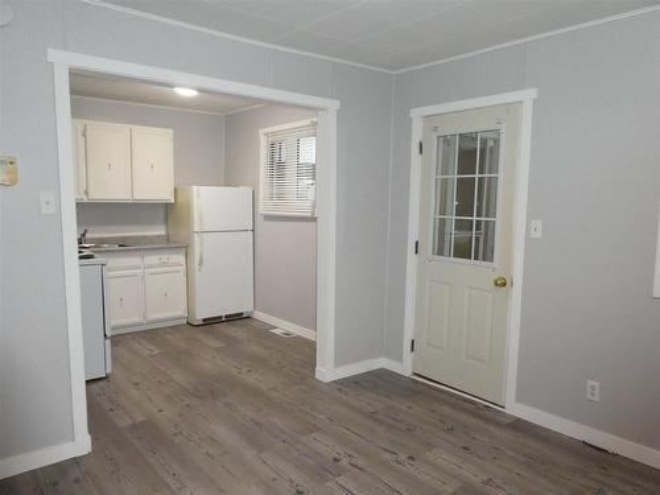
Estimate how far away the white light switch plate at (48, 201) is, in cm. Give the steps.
Edge pixels: (46, 191), (48, 214)
Real size ≈ 12.0 cm
Size in the image = √((48 − 46)² + (214 − 191)²) = 23 px
Focal length ≈ 480 px
Distance = focal length × real size / size in the image = 480 × 12.0 / 23 = 250.4 cm
